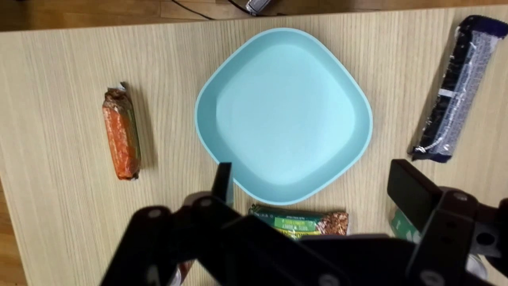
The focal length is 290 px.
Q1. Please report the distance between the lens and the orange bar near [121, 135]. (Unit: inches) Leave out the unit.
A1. 14.4

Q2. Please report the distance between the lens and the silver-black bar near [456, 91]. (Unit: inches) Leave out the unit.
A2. 12.2

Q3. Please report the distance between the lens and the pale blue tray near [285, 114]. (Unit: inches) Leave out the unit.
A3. 14.3

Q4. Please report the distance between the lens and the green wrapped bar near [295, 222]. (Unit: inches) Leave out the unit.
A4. 14.7

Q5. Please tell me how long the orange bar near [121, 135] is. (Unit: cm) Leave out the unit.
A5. 12.0

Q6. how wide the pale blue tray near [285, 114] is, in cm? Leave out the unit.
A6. 18.7

